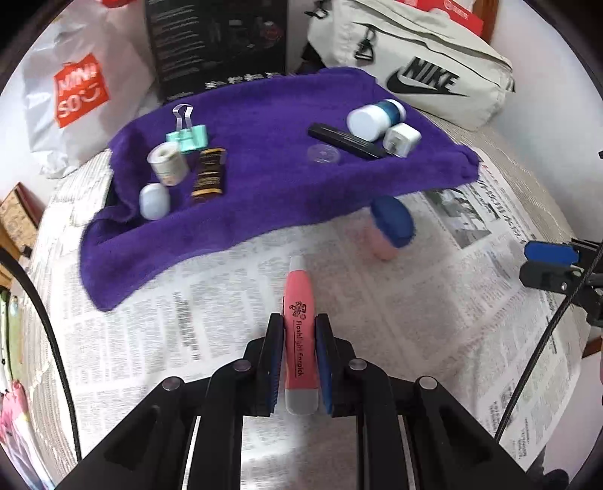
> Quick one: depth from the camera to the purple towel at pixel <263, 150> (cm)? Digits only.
19.9
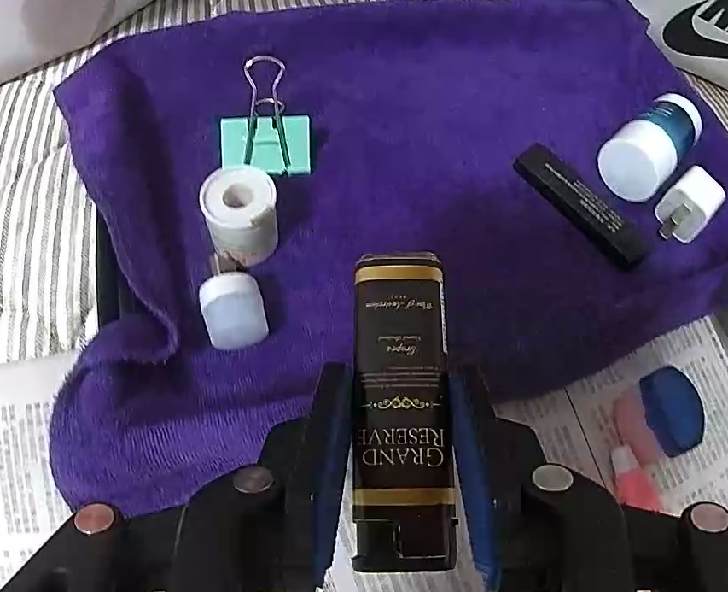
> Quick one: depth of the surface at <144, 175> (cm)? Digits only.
20.9
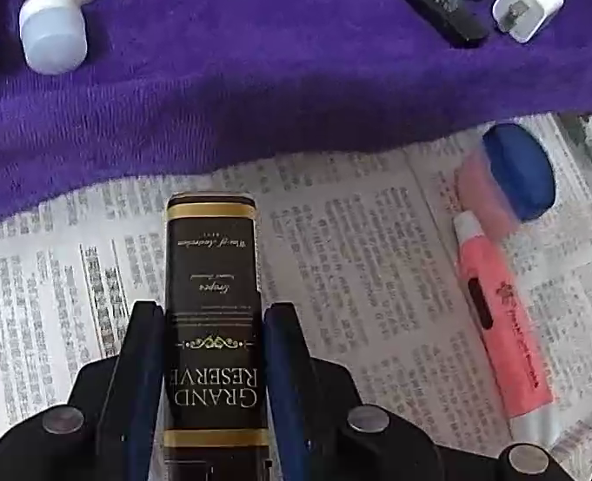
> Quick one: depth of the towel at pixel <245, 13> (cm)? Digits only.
20.3
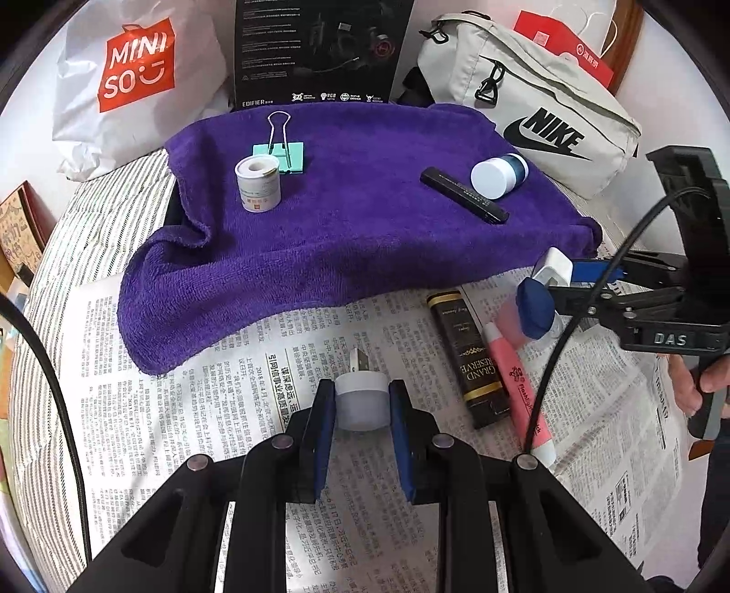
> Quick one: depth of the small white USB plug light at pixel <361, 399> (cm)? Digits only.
10.6
